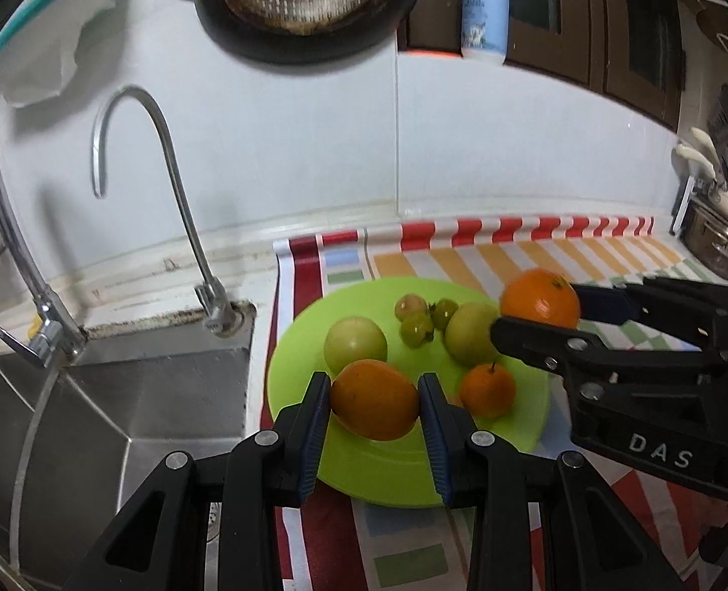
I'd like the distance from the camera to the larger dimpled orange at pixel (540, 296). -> Around 0.118 m
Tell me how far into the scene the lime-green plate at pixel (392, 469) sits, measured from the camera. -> Around 0.166 m
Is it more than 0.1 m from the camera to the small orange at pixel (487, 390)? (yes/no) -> Yes
